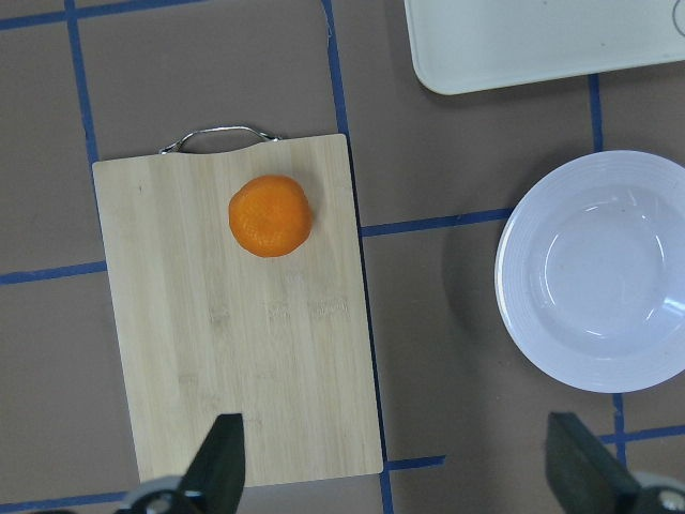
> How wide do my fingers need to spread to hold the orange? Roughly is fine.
7cm.
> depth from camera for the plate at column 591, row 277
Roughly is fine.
48cm.
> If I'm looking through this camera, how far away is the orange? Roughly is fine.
41cm.
